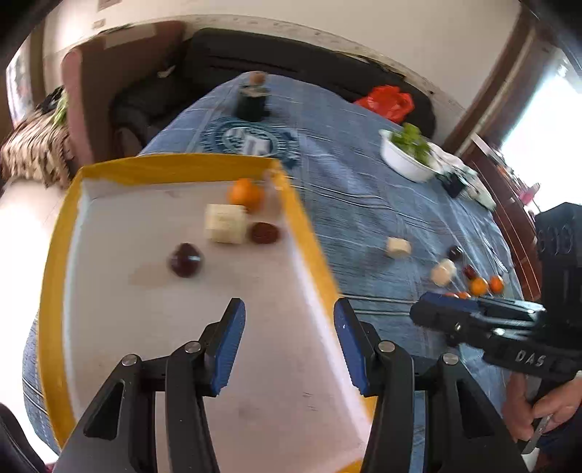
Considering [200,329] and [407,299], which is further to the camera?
[407,299]

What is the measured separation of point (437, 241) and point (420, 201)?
8.8cm

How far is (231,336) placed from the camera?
8.8 centimetres

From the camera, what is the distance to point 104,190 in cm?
17.6

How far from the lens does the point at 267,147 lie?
32.0 centimetres

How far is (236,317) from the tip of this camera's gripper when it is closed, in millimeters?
40

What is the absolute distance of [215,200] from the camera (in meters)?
0.23

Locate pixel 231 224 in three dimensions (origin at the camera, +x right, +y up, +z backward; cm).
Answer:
(-5.0, 1.8, -18.7)

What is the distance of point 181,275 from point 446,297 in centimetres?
22.0

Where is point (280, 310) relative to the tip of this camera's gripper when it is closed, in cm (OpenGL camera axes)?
(-0.8, -2.2, -5.7)

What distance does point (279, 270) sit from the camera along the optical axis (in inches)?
8.22

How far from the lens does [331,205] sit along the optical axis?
0.29 m

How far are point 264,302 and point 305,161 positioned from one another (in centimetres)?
23.2

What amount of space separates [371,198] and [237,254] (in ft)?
0.70

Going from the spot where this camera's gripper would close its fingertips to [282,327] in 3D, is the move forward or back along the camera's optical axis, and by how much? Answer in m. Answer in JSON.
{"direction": "forward", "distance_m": 0.049}

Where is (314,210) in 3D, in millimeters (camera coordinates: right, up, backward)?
(30, 42, -272)

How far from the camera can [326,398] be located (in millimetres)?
154

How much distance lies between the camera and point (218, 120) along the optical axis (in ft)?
1.06

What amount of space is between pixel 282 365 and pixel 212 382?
0.375 ft

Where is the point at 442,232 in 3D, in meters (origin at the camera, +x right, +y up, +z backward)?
(0.280, 0.024, -0.341)

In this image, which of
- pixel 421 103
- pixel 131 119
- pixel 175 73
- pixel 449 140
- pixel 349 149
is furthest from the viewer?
pixel 449 140

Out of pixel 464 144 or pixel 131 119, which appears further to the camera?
pixel 464 144

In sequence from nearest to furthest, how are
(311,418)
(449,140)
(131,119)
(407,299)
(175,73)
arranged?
(311,418) < (407,299) < (131,119) < (175,73) < (449,140)

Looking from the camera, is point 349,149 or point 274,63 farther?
point 274,63

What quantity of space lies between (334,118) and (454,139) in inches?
60.95

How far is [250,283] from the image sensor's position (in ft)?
0.63

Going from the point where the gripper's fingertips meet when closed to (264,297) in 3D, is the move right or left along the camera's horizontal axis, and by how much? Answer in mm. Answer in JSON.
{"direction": "left", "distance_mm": 22}
